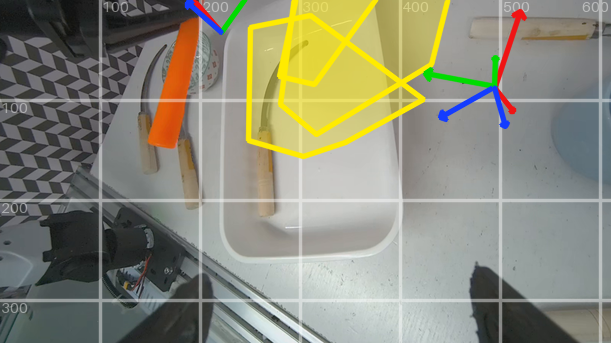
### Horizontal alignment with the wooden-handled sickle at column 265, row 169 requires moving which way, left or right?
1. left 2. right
1.

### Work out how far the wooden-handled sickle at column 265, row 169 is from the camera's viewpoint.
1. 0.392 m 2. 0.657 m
1.

